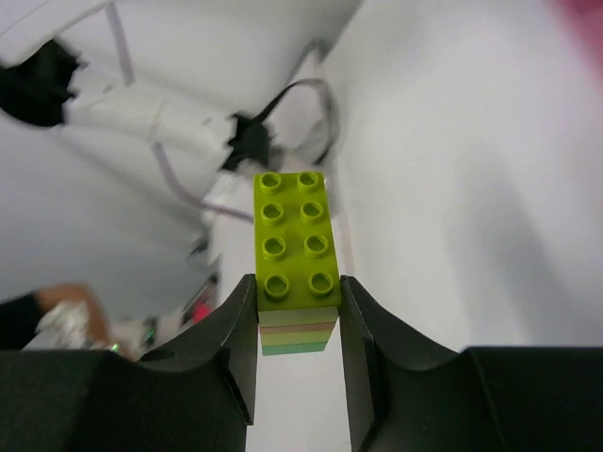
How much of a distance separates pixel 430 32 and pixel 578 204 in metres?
0.286

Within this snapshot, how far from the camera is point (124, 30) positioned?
2.378ft

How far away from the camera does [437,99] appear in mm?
408

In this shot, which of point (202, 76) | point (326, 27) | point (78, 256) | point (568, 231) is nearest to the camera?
point (568, 231)

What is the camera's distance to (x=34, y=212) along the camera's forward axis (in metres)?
1.170

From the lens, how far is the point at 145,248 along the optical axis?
4.656ft

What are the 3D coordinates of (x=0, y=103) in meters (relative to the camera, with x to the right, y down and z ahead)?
(-0.330, -0.137, 0.394)

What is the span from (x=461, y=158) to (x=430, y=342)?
0.321 m

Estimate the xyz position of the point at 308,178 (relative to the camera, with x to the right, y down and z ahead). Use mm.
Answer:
(0, -23, 164)

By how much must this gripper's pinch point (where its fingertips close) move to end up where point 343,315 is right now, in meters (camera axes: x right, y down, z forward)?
(0.015, 0.009, -0.014)

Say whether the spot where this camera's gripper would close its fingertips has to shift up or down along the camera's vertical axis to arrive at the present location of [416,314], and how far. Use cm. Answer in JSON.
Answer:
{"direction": "down", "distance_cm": 6.3}

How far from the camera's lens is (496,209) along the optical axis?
319 millimetres

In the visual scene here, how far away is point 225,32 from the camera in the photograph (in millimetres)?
745

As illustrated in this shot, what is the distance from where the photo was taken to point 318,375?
0.481 m

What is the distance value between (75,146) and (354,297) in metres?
1.100

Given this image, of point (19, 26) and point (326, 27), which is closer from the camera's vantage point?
point (19, 26)

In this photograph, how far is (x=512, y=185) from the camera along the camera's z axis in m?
0.310

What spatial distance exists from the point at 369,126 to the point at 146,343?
90.2 centimetres

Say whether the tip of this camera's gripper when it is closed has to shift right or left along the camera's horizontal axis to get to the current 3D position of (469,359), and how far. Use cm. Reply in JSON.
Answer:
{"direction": "right", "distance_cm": 2.0}

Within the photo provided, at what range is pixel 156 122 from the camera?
466mm

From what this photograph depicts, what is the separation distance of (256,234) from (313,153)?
493 millimetres

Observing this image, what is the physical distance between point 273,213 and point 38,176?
1.187 m

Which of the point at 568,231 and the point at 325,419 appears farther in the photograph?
the point at 325,419

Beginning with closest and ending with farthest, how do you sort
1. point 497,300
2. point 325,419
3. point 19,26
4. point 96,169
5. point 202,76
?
point 497,300 → point 19,26 → point 325,419 → point 202,76 → point 96,169

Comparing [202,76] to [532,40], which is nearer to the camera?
[532,40]

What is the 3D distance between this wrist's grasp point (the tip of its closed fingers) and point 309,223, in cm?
2.5

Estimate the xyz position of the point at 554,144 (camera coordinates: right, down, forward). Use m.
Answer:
(0.192, -0.067, 0.287)
